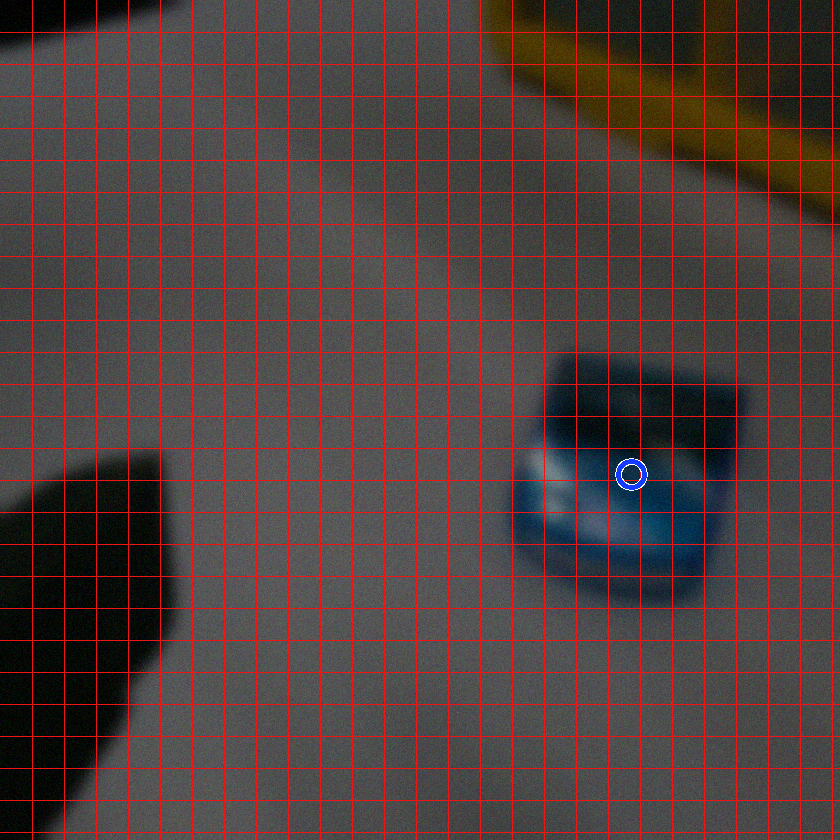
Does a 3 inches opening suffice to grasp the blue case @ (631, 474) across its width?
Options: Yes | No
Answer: Yes
